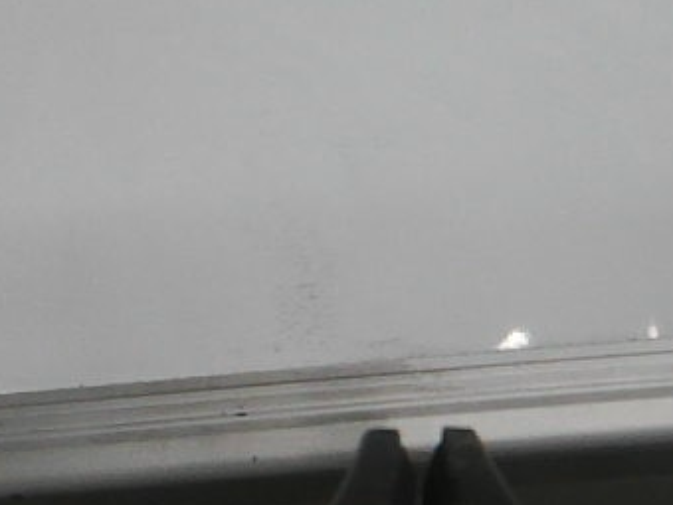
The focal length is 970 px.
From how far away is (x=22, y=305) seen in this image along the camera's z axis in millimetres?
192

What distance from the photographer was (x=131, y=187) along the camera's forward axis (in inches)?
7.52

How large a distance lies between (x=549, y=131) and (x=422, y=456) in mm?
97

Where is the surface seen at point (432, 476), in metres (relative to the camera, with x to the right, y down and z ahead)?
(0.010, 0.023, 0.100)

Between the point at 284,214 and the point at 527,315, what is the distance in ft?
0.165

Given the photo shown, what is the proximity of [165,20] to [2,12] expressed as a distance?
3.1 cm

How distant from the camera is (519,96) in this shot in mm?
185

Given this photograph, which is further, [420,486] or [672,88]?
[672,88]

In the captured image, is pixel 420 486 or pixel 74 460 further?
pixel 74 460

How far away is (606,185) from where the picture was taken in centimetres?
18.2

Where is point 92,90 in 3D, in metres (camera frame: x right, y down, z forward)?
(-0.047, -0.031, 0.193)

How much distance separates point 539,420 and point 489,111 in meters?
0.059

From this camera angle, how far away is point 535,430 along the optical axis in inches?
6.82

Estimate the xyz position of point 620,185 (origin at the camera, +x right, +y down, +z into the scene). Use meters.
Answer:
(0.054, -0.013, 0.182)

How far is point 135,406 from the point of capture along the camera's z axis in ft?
0.619

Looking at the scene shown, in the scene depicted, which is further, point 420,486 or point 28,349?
point 28,349

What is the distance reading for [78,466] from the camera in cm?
18.6

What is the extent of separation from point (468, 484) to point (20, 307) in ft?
0.394

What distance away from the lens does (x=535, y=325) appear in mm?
182

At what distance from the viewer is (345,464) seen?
0.181m
